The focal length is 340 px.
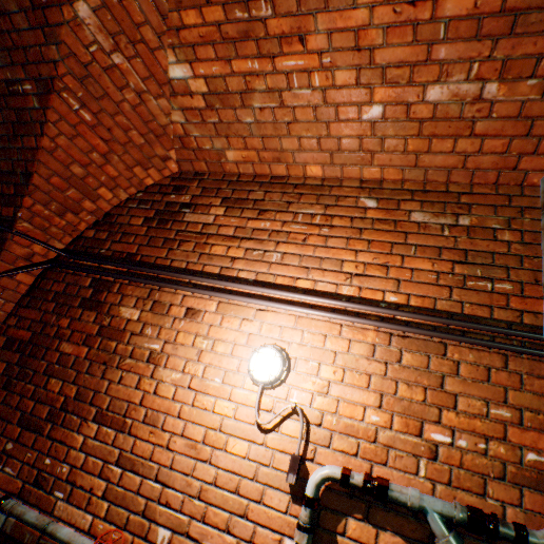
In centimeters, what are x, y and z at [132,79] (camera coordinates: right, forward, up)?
(-100, 251, 140)

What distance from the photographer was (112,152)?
2945 millimetres

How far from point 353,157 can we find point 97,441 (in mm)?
2675

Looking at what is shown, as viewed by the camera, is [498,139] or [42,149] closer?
[498,139]

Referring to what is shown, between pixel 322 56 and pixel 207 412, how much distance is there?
2.33 metres

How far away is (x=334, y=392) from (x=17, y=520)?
7.22 ft

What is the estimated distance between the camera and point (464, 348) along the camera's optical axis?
1.90 m

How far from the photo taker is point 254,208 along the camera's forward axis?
282 cm

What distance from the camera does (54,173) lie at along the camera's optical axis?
113 inches

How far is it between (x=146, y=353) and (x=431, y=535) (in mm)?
2051

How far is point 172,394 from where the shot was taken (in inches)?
92.4

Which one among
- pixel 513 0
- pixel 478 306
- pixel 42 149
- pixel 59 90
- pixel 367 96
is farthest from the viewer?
pixel 42 149

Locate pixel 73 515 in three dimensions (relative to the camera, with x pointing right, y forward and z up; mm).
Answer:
(-1220, 2218, -1505)

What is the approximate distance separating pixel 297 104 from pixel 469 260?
1563 millimetres

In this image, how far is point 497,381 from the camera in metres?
1.78

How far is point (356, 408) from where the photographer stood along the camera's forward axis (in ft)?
6.40

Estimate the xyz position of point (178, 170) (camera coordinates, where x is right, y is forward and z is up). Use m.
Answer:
(-0.88, 3.28, 0.97)

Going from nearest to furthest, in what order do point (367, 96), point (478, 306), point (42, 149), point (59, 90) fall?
1. point (478, 306)
2. point (367, 96)
3. point (59, 90)
4. point (42, 149)

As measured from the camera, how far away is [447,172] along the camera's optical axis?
7.55ft

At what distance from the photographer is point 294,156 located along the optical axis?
267cm

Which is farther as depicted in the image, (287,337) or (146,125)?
(146,125)

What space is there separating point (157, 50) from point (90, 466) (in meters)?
2.81

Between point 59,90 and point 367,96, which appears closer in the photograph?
point 367,96
